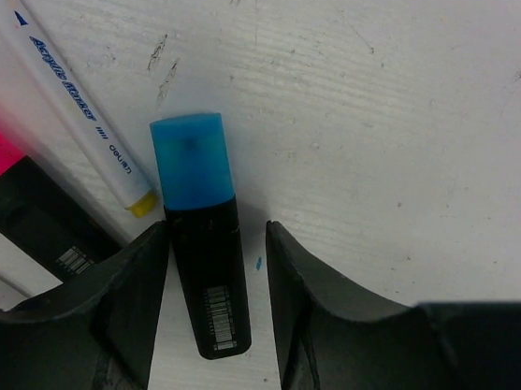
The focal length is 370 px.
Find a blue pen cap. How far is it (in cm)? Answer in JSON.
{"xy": [190, 144], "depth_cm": 12.8}
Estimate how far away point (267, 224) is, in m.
0.14
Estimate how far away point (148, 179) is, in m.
0.14
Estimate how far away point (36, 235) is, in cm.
13.0
